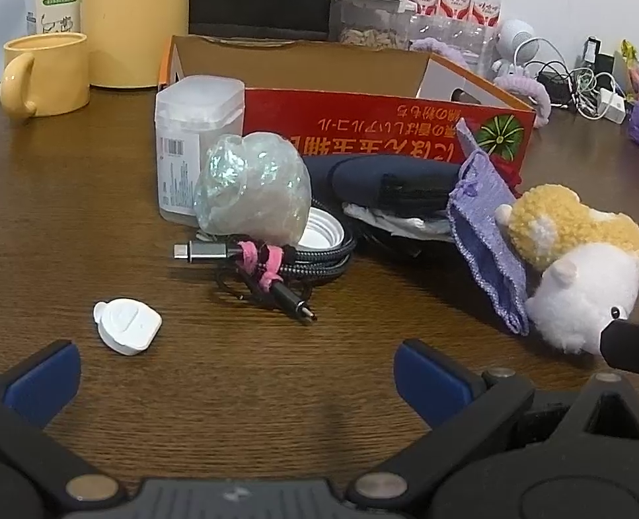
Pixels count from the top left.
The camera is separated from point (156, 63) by 53 centimeters.
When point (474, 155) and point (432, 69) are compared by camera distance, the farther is point (432, 69).
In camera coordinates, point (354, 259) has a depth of 30 centimeters.
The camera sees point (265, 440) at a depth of 19 centimeters.
